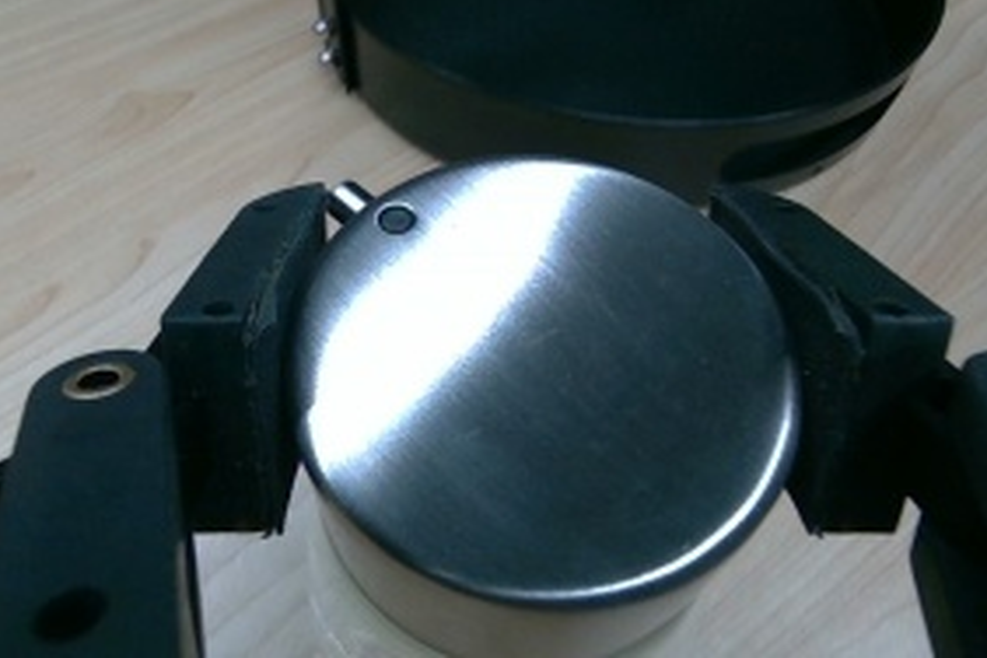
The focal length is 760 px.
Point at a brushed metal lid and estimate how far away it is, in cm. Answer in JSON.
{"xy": [544, 372], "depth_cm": 7.7}
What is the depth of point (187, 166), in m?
0.28
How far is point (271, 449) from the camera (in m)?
0.08
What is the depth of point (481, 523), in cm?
6.7
